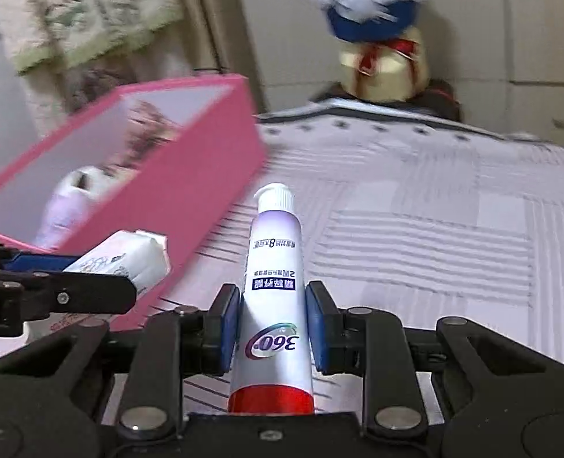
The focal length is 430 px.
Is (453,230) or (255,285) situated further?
(453,230)

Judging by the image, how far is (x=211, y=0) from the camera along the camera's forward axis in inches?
48.02

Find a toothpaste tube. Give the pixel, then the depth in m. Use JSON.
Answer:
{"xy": [273, 305], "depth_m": 0.130}

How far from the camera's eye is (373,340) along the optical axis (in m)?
0.087

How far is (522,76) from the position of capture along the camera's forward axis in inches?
36.63

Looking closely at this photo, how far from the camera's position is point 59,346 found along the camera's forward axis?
80mm

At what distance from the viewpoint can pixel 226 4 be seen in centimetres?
128.2

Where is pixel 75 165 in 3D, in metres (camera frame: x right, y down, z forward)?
(-0.256, -0.076, 0.488)

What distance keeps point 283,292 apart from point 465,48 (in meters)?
1.049

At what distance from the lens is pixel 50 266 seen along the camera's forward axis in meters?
0.210

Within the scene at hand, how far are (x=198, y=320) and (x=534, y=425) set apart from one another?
78 millimetres

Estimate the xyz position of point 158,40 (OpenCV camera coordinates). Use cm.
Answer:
(-40.8, -62.2, 129.1)

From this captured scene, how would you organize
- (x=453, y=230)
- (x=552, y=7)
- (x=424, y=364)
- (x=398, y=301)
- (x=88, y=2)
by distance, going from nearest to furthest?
(x=424, y=364), (x=398, y=301), (x=453, y=230), (x=552, y=7), (x=88, y=2)

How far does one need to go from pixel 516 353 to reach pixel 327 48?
114.2 cm

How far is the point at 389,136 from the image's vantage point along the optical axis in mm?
522

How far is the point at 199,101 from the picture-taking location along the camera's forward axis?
0.486m

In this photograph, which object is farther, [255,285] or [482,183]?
[482,183]

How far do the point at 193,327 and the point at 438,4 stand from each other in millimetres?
1068
